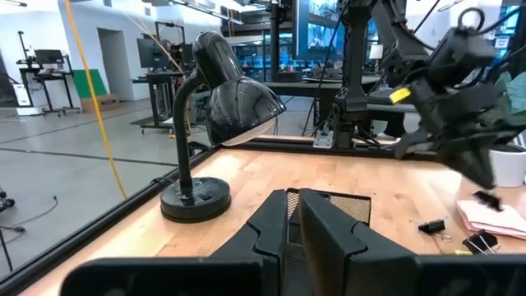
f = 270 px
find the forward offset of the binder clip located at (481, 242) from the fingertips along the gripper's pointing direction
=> roughly 19.2 cm
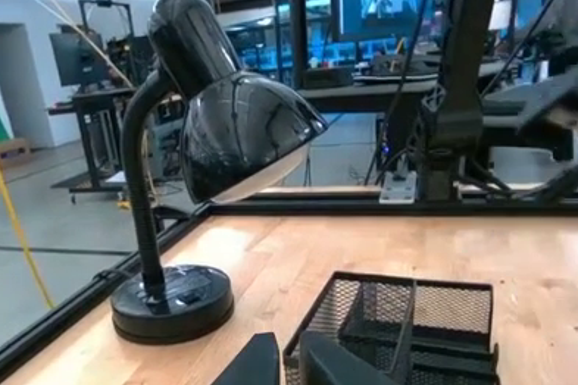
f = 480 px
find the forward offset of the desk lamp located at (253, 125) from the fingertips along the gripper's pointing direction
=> roughly 26.2 cm
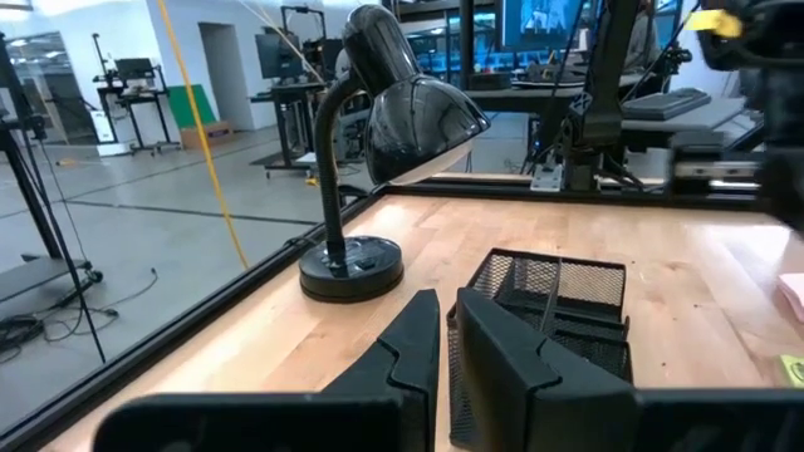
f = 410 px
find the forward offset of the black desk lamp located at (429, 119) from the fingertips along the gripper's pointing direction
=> roughly 25.5 cm
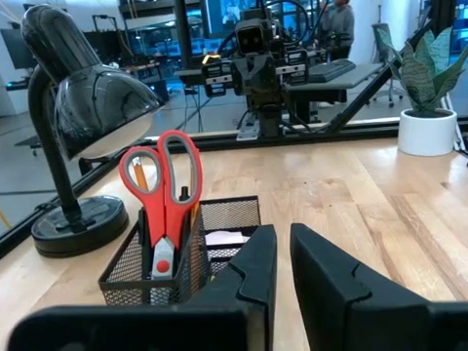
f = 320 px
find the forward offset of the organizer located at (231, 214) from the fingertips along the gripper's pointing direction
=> roughly 28.0 cm
